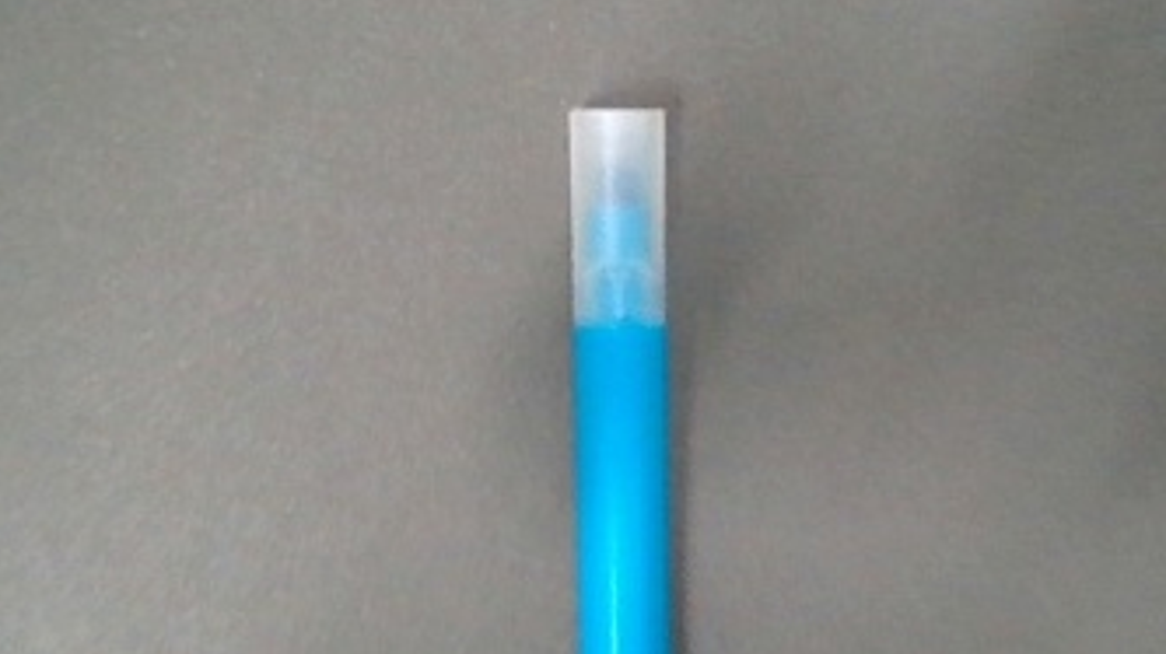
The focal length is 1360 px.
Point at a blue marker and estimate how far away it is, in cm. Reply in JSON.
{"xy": [618, 148], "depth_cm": 21.7}
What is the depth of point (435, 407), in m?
0.233
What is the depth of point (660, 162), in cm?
22.0
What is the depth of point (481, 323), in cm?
23.0
